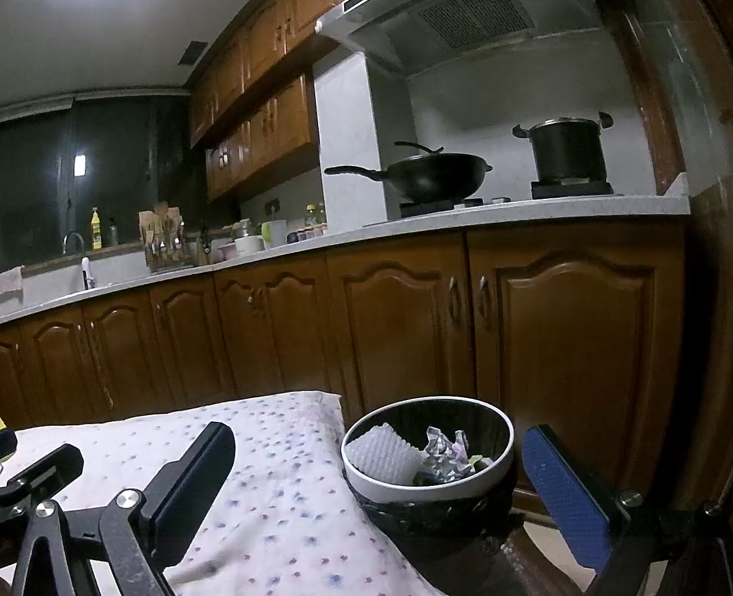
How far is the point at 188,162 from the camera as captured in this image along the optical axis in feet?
7.102

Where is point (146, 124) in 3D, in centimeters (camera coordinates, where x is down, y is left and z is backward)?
(-128.5, 158.9, -190.1)

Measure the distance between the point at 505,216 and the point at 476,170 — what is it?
420mm

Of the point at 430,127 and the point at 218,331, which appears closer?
the point at 430,127

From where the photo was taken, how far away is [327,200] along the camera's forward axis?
1.435m

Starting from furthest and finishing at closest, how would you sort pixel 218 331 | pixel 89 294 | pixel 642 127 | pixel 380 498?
pixel 218 331, pixel 89 294, pixel 642 127, pixel 380 498

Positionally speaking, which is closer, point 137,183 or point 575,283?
point 575,283

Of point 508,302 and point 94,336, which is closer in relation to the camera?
point 508,302

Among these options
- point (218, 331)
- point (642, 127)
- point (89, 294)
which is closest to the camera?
point (642, 127)

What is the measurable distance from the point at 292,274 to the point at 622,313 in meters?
0.978

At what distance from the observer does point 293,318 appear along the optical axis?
1206mm

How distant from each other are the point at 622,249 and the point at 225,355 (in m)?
1.734

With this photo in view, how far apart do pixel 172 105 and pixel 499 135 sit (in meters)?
2.314

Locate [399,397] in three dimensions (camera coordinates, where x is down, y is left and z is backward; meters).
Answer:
(0.275, -0.092, -0.929)

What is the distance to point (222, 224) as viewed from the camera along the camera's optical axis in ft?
7.640

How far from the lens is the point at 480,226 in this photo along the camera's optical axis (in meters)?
0.681

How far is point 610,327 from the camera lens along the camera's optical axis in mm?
526

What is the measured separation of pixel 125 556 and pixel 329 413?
53.7 centimetres

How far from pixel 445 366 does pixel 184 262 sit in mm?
1742

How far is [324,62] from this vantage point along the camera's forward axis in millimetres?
1305

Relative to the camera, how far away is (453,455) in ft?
1.158

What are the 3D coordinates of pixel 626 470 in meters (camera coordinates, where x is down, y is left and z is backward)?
(0.356, -0.555, -0.513)

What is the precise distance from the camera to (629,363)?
0.504m
